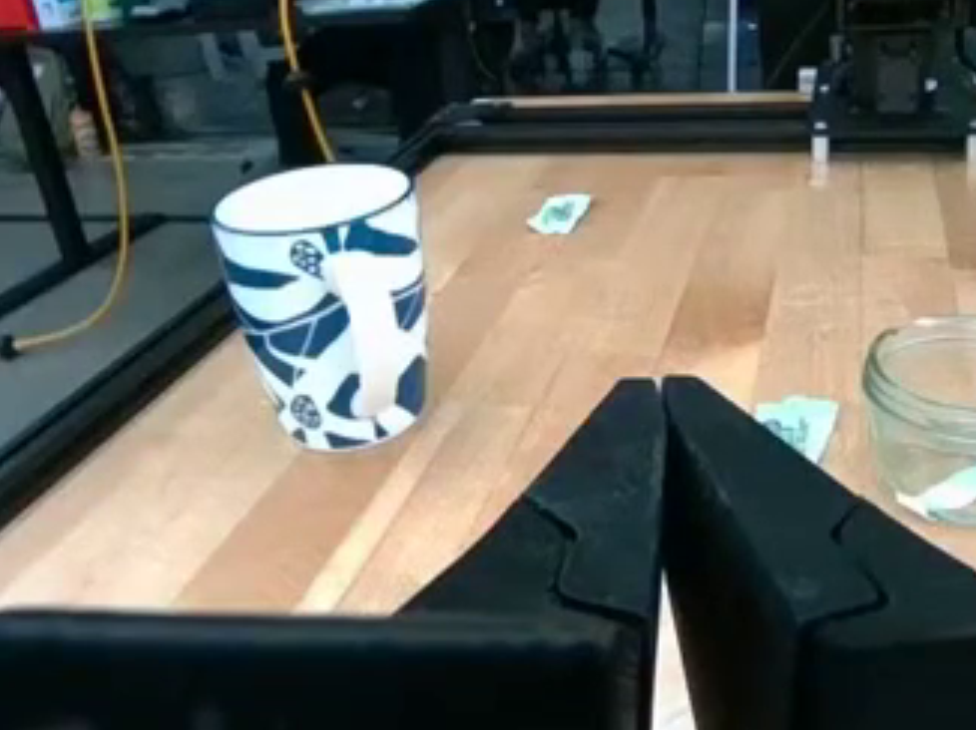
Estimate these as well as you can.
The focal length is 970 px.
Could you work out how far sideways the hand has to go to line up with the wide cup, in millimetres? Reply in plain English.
100 mm to the left, approximately.
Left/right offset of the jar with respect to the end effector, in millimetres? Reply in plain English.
It's 153 mm to the right.
